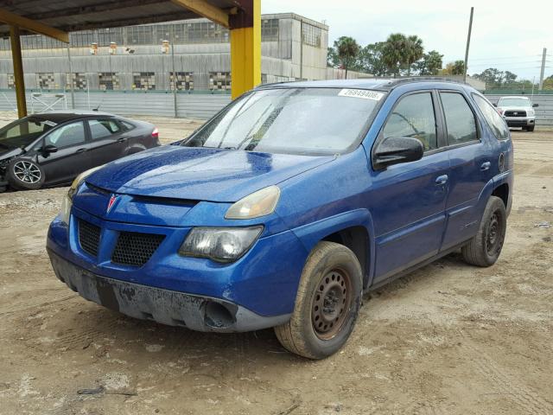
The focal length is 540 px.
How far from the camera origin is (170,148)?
4.10 meters

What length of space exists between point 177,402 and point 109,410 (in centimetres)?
35

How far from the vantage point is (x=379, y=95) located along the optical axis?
12.9ft

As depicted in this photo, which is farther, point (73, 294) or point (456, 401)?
point (73, 294)

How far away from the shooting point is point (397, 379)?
3188 millimetres

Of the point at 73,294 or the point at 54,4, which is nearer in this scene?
the point at 73,294

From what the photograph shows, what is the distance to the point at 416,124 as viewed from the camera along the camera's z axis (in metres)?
4.18

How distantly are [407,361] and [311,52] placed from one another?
51.8 m

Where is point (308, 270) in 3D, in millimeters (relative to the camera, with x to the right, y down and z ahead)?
(187, 361, 3096)

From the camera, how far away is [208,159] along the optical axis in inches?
139

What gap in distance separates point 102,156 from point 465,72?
28.8m

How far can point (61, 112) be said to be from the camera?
9.95 m

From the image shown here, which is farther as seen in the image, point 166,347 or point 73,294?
point 73,294

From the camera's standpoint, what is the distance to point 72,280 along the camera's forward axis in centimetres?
330

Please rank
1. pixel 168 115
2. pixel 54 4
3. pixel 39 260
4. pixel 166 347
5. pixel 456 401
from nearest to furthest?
pixel 456 401 → pixel 166 347 → pixel 39 260 → pixel 54 4 → pixel 168 115

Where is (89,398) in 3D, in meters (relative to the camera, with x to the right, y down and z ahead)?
(-1.02, 1.03, 2.92)

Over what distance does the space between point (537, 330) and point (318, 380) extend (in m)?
1.85

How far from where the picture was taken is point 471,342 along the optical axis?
12.2 ft

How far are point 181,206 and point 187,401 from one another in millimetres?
1053

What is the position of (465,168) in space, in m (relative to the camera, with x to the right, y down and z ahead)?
(1.61, -0.34, 4.59)

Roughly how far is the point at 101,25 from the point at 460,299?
1300cm

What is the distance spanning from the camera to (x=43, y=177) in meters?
8.92

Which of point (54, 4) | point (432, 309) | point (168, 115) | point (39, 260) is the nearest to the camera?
point (432, 309)
